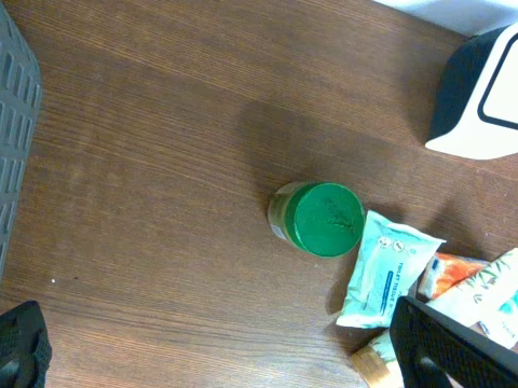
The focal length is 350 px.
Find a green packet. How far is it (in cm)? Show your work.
Position in the image: (396, 249)
Opposite edges: (364, 327), (406, 225)
Size in pixels = √((406 − 364)² + (327 − 225)²) = 110 px
True size ≈ 12.2 cm
Depth = focal length × true size / size in pixels = 350 × 12.2 / 110 = 38.8 cm
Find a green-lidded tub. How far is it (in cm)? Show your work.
Position in the image: (314, 209)
Opposite edges: (316, 182), (316, 254)
Size in pixels = 254 − 182 = 72 px
True size ≈ 6.4 cm
Depth = focal length × true size / size in pixels = 350 × 6.4 / 72 = 31.1 cm
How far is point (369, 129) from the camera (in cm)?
39.9
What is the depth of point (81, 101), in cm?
35.1
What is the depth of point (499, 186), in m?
0.427
